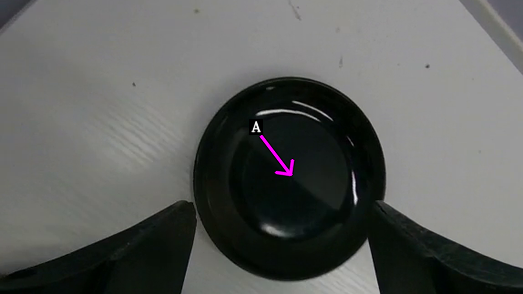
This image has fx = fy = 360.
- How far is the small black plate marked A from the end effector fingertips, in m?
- Measured from the fingertips, the small black plate marked A is 0.111m away.
